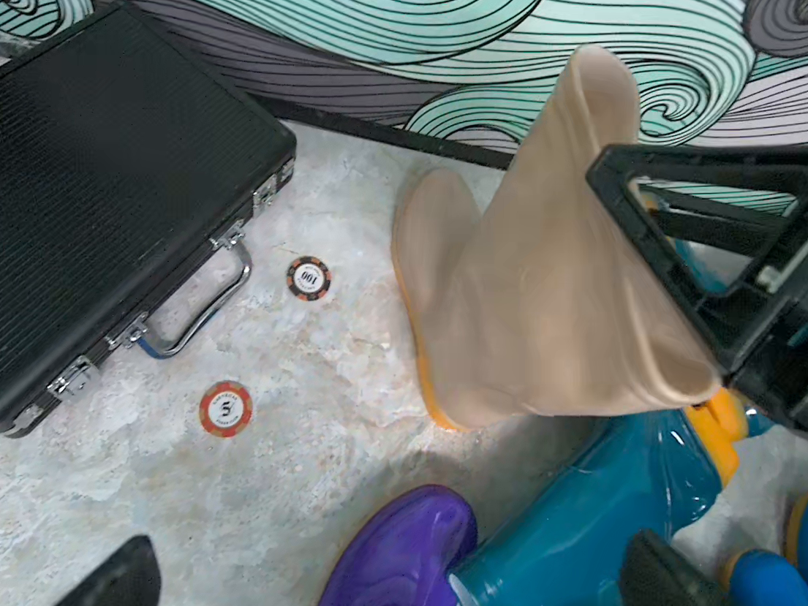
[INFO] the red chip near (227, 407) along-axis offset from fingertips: 24.2 centimeters
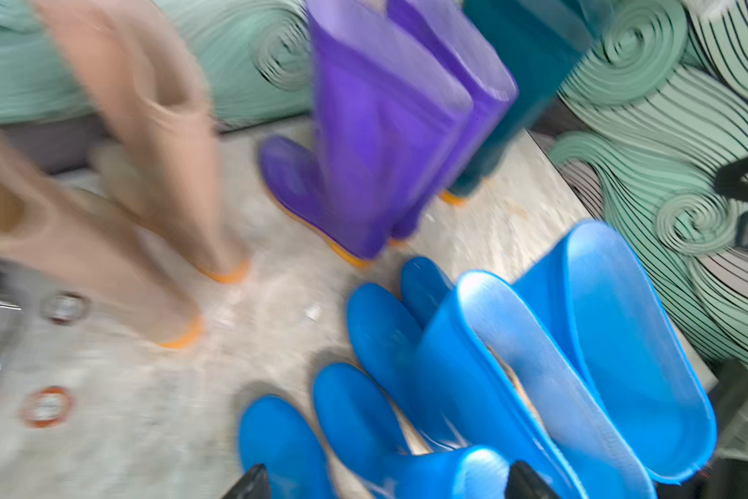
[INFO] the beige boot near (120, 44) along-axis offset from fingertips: 20.8 centimeters
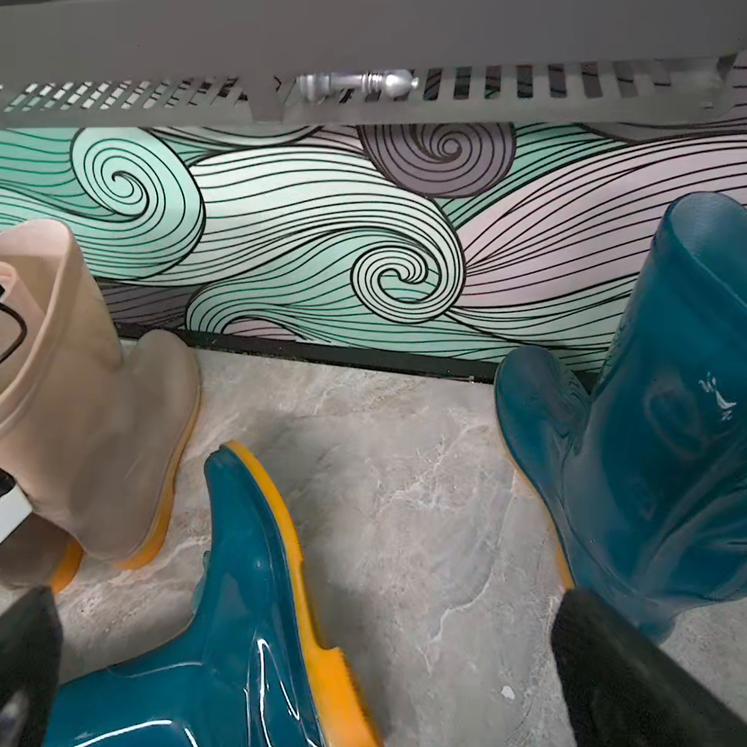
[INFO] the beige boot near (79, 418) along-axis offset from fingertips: 22.1 centimeters
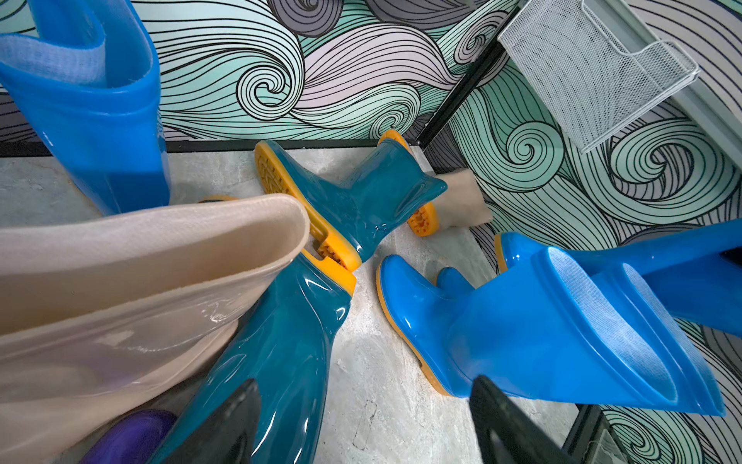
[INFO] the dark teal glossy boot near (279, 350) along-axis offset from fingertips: 14.2 centimeters
